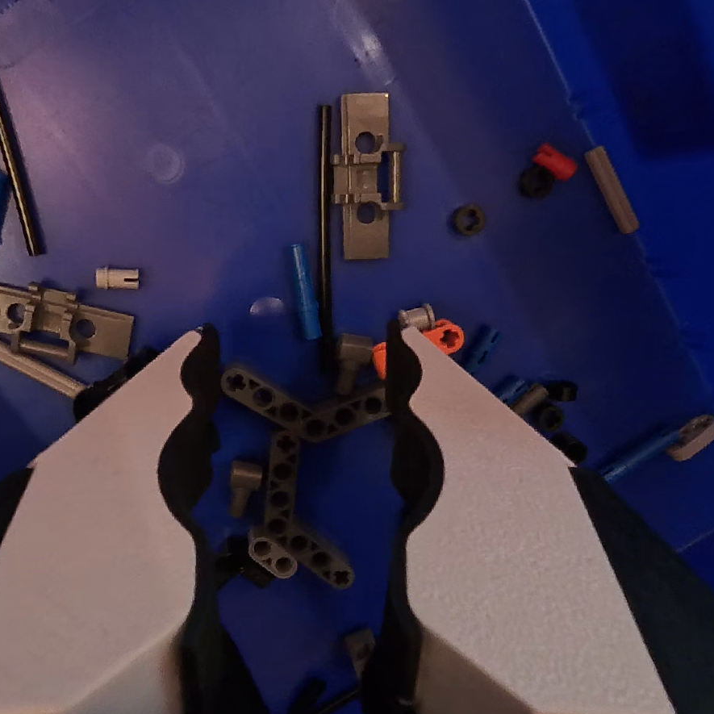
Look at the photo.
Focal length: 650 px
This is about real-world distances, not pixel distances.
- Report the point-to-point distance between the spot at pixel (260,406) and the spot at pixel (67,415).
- roughly 5.1 cm
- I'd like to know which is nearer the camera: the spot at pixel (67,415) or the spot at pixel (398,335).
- the spot at pixel (398,335)
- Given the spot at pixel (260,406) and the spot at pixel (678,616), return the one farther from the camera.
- the spot at pixel (260,406)
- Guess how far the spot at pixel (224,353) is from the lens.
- roughly 16.7 cm
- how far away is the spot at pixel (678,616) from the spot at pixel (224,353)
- roughly 12.1 cm
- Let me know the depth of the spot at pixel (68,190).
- roughly 15.2 cm
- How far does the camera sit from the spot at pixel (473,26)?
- roughly 16.1 cm
